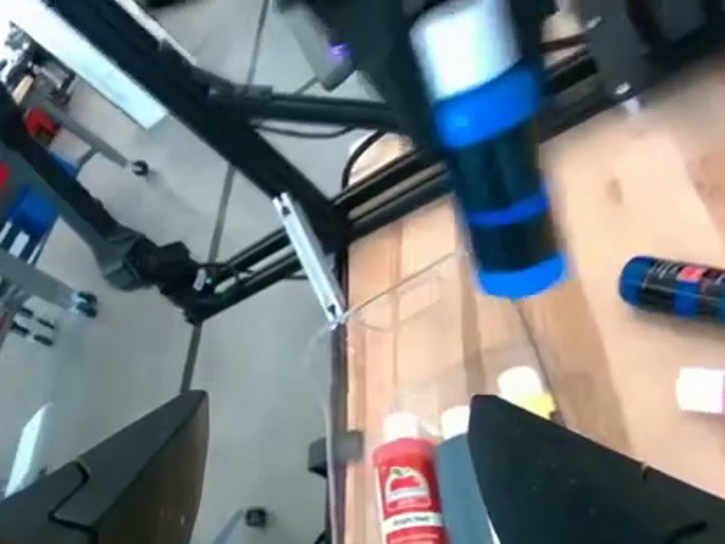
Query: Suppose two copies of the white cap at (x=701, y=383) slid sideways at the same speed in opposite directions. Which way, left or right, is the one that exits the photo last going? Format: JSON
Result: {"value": "left"}
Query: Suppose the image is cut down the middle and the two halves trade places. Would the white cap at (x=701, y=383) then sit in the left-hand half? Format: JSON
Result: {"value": "yes"}
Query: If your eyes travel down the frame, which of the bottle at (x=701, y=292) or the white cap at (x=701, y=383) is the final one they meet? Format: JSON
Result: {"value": "the white cap"}
